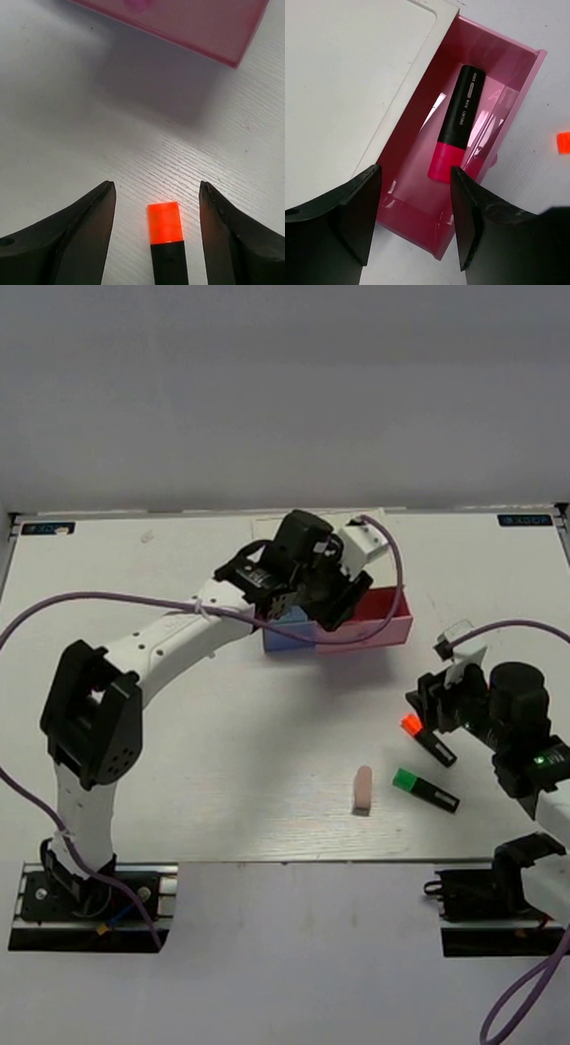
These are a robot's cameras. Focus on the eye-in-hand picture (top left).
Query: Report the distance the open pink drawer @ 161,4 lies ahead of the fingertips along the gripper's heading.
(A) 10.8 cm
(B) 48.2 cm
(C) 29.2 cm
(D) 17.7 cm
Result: (A) 10.8 cm
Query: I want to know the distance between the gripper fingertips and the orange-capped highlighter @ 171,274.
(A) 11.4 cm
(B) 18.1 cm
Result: (A) 11.4 cm
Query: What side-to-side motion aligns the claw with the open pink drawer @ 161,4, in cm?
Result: Right 0.1 cm
